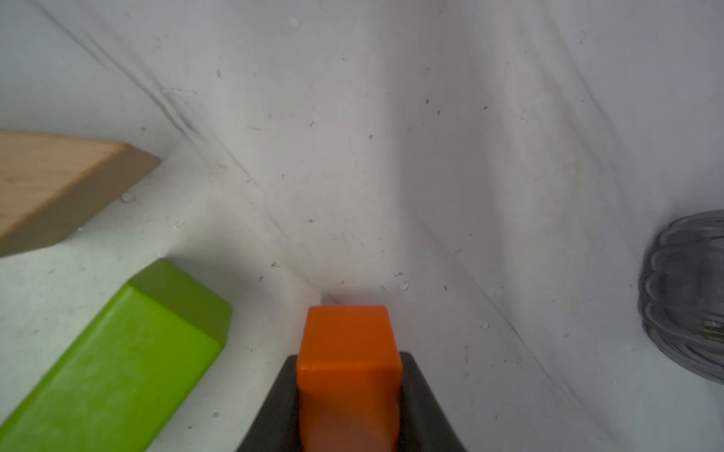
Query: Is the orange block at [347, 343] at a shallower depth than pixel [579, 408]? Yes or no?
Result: yes
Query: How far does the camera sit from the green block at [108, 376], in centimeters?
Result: 6.6 centimeters
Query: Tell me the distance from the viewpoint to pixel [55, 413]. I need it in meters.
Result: 0.062 meters
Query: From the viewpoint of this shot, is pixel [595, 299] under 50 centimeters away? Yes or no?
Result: yes
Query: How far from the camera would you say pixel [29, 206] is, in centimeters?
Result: 5.8 centimeters
